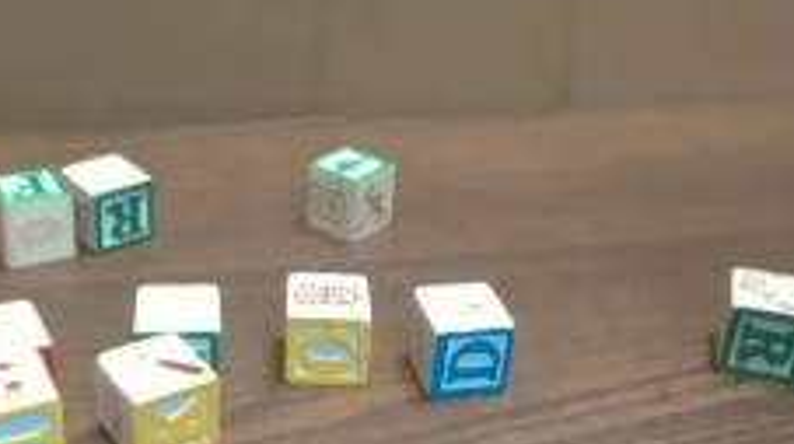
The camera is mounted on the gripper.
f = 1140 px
The span of the numbered cube at (456, 326) from edge to edge is 1.4 inches.
From the lens, the pale cube at (327, 298) is about 16.4 inches away.
From the viewpoint of this photo, the numbered cube at (456, 326) is 15.9 inches away.
